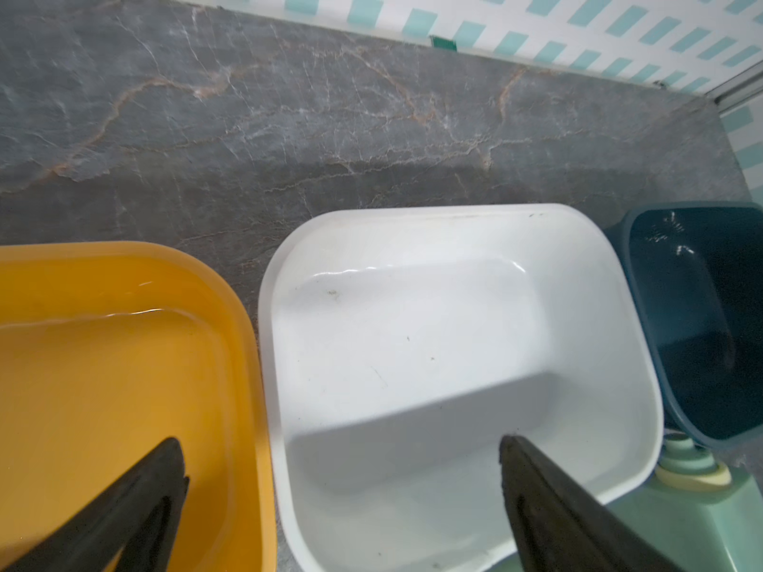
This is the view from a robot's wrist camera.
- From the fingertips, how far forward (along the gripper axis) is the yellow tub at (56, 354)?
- About 6.7 centimeters.
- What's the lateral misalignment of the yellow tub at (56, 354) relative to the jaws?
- Something like 14.4 centimeters left.
